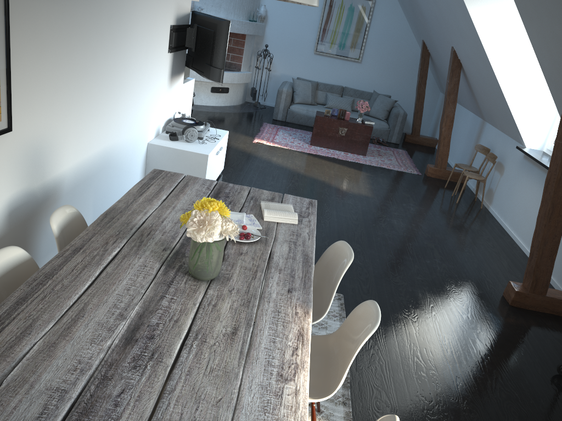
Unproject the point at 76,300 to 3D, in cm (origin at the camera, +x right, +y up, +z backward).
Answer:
(-78, -34, -185)

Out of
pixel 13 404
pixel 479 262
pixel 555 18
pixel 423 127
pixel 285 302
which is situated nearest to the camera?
pixel 13 404

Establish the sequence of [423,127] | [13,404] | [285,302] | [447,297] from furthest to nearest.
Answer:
[423,127], [447,297], [285,302], [13,404]

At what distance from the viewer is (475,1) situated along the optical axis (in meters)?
5.17

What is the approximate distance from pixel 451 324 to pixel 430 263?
986mm

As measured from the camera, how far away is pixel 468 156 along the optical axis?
754cm

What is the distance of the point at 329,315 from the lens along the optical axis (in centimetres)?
344

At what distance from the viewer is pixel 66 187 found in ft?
10.5

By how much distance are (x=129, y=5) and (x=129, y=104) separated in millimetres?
784

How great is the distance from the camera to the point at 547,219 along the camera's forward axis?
12.4 feet

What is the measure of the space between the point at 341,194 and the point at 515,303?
2.42m

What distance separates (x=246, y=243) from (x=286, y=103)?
6.82 meters

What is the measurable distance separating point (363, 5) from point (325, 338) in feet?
27.9

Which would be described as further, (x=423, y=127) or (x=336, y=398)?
(x=423, y=127)

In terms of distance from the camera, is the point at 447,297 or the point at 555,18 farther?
the point at 447,297

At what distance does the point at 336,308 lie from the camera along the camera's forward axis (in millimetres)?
3541

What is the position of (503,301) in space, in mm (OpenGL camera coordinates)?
(1881, -770, -4124)

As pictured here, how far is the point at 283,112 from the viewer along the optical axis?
9052 millimetres

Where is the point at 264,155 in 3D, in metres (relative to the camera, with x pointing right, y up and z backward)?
(-0.23, 0.77, -6.83)

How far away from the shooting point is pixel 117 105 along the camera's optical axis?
12.4 feet

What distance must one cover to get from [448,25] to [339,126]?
2.13 m

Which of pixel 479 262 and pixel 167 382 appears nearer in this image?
pixel 167 382

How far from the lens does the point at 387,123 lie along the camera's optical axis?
9.28 metres
